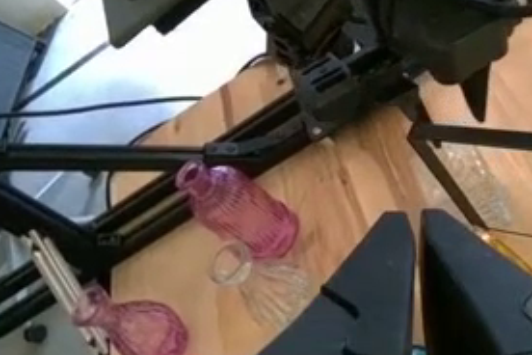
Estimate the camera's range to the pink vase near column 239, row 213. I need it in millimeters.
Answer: Approx. 571 millimeters.
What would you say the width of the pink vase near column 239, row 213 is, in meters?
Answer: Approx. 0.06 meters.
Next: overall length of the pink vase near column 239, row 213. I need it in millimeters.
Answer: Approx. 130 millimeters.
